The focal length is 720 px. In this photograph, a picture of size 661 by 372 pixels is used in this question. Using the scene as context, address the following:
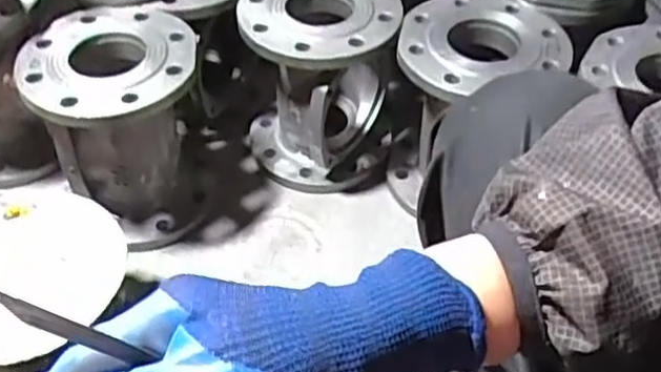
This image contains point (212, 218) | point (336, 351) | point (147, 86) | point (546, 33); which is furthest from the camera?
point (212, 218)

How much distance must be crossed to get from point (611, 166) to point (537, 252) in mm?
48

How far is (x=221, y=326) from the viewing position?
27.7cm

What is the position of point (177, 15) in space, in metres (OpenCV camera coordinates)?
(-0.172, -0.192, 0.812)

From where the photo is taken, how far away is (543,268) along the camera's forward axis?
0.293m

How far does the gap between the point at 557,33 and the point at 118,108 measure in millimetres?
500

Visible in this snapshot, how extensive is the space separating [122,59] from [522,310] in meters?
0.625

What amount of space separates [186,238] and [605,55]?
54.0cm

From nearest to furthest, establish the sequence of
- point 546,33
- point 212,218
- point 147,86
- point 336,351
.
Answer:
1. point 336,351
2. point 147,86
3. point 546,33
4. point 212,218

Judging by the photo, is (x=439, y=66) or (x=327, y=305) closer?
(x=327, y=305)

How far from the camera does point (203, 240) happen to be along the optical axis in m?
0.906

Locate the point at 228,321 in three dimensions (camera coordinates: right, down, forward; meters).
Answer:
(-0.039, 0.052, 0.278)

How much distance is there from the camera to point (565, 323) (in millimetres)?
292

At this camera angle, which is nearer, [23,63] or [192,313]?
[192,313]

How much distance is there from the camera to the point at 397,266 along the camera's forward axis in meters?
0.302

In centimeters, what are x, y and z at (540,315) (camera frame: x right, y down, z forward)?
(8.6, 5.3, 29.6)

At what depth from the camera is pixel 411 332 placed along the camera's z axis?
285 millimetres

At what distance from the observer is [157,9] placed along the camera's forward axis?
81.8cm

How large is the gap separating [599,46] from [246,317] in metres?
0.649

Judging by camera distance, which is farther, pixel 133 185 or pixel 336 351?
pixel 133 185

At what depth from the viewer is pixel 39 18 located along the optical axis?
86.7cm

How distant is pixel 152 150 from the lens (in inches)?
33.18
